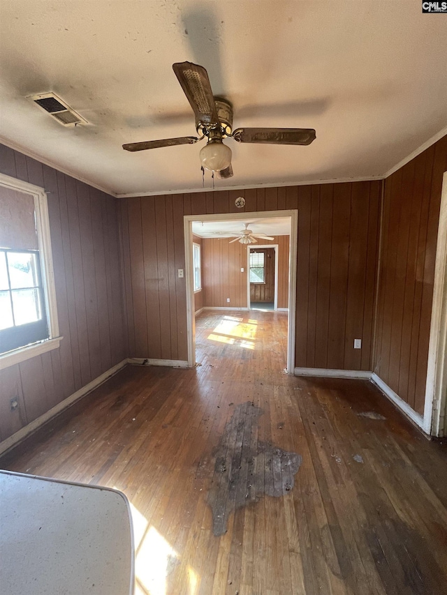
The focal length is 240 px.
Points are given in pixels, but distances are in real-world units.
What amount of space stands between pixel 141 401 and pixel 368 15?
316cm

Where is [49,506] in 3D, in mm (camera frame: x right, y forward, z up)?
(-561, 774, -672)

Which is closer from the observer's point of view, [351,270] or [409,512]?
[409,512]

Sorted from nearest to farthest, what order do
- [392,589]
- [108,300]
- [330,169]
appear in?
1. [392,589]
2. [330,169]
3. [108,300]

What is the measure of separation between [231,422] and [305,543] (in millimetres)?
1058

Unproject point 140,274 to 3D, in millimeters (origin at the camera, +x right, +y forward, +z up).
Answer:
(-1190, 3430, 329)

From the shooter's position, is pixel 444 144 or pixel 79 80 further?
pixel 444 144

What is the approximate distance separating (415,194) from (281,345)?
2.85m

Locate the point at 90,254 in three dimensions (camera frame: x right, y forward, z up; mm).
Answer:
(-1581, 2857, 506)

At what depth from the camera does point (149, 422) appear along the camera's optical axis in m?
2.25

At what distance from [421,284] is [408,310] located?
0.30m

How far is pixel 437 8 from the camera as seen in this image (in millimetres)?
966

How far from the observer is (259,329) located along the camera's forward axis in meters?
5.37

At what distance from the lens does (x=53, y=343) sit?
2.36 meters

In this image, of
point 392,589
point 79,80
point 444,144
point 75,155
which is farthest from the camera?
point 75,155

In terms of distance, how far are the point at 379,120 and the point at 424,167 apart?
77cm

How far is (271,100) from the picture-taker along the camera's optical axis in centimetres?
147

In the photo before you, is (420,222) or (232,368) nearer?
(420,222)

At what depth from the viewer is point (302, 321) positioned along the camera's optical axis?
10.3ft

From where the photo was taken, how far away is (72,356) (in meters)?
2.60

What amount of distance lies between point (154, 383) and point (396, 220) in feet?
10.8

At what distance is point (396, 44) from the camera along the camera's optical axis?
111cm

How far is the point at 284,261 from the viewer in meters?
7.37
